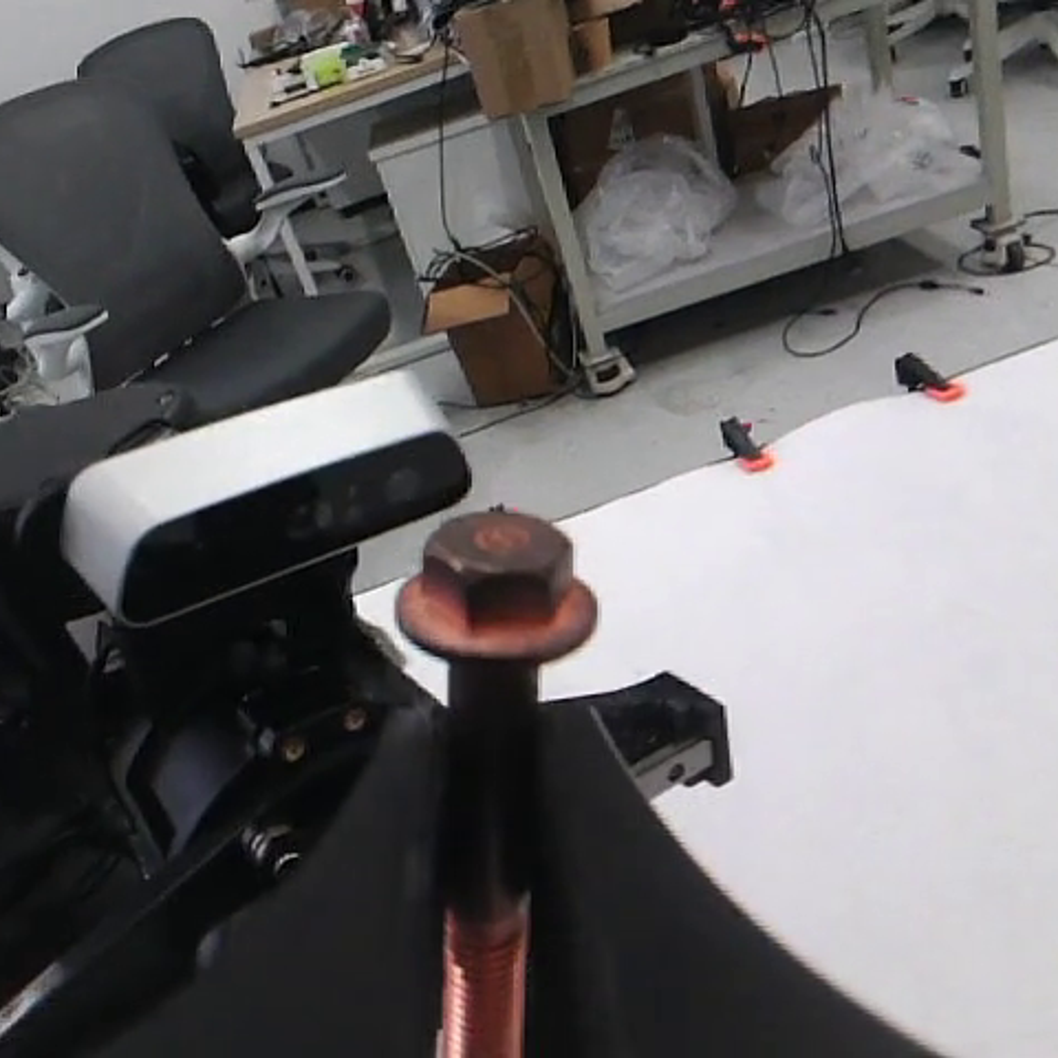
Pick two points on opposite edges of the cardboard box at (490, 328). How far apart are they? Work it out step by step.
True size ≈ 33.4 cm
Endpoints: (490, 250), (490, 404)
Size in pixels = 404 − 250 = 154 px
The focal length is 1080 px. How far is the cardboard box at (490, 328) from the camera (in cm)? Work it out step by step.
Depth = focal length × true size ÷ size in pixels = 1080 × 33.4 ÷ 154 = 234.2 cm
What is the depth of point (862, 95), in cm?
247.1
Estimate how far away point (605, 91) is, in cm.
203.4
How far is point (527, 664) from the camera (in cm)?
9.9
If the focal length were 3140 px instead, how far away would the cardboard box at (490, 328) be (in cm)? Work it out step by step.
Depth = focal length × true size ÷ size in pixels = 3140 × 33.4 ÷ 154 = 681.0 cm
